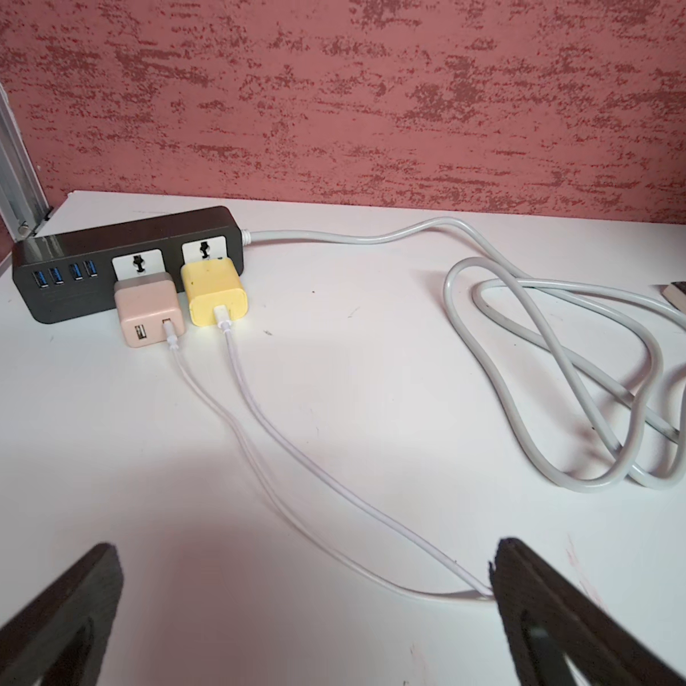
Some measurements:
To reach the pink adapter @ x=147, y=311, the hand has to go left.
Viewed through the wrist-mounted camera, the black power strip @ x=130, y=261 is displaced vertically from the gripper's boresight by 9 mm up.
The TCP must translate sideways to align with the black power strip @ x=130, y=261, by 129 mm to the left.
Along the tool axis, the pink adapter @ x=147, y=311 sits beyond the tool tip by 183 mm.
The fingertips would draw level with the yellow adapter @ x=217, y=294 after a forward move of 205 mm.
